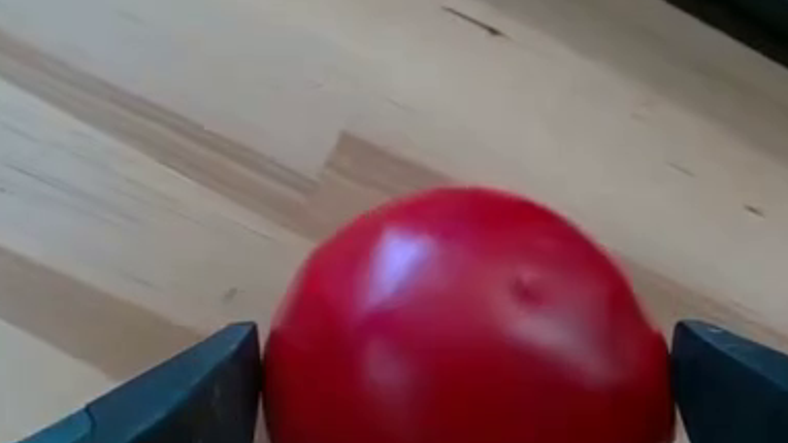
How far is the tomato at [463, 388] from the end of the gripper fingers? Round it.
Approximately 2 centimeters.
